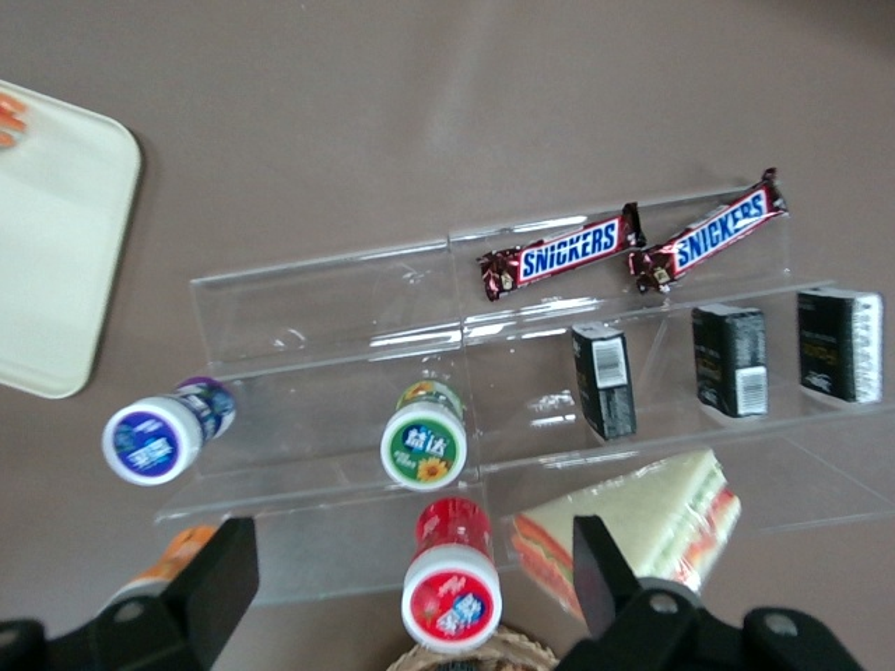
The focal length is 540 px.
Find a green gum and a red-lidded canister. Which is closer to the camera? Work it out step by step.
Green gum: pixel (424, 446), depth ~ 34.3 cm
Red-lidded canister: pixel (450, 594), depth ~ 29.2 cm
Compare the depths: 29.2 < 34.3
Closer: red-lidded canister
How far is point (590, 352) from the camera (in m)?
0.365
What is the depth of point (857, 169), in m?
0.477
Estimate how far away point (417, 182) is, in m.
0.484
